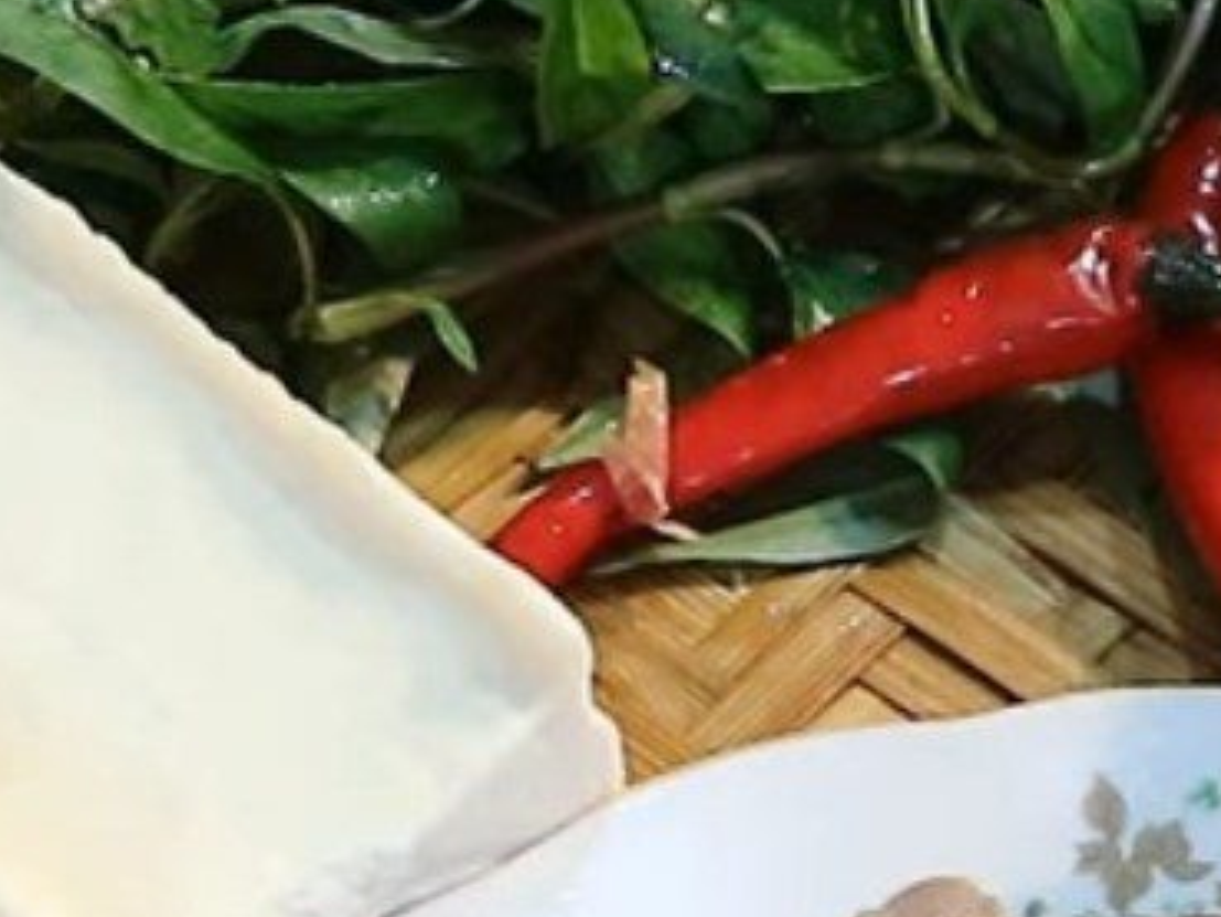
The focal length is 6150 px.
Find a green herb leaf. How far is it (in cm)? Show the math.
Location: (828, 511)
Edge pixels: (603, 571), (957, 468)
Size in the image = √((957 - 603)² + (571 - 468)²) = 369 px
Physical size ≈ 3.2 cm
Depth = focal length × physical size / size in the image = 6150 × 3.2 / 369 = 53.3 cm
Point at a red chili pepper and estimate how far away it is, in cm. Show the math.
Location: (871, 379)
Edge pixels: (494, 544), (1149, 253)
Size in the image = √((1149 - 494)² + (544 - 253)²) = 717 px
Physical size ≈ 6.2 cm
Depth = focal length × physical size / size in the image = 6150 × 6.2 / 717 = 53.2 cm
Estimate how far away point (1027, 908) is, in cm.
49.6
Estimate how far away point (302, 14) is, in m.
0.540
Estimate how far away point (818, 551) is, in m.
0.535
